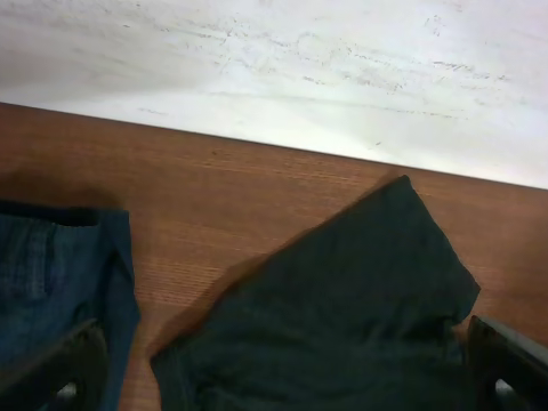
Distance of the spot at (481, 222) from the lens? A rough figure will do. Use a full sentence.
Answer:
As far as I can tell, the spot at (481, 222) is 14 inches from the camera.
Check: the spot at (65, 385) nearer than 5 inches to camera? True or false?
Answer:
True.
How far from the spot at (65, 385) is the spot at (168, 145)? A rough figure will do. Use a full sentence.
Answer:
The spot at (168, 145) and the spot at (65, 385) are 10 inches apart.
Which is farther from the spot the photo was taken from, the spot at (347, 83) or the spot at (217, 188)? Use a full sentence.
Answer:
Out of the spot at (347, 83) and the spot at (217, 188), the one further from the camera is the spot at (217, 188).
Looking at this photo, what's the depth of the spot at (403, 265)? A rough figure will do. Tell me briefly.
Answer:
The depth of the spot at (403, 265) is 13 inches.
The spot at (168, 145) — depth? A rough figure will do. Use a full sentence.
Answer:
The camera sees the spot at (168, 145) at a depth of 13 inches.
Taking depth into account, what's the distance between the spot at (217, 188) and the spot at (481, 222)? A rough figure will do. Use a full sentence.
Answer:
Measured point to point, the spot at (217, 188) and the spot at (481, 222) are 10 inches apart.
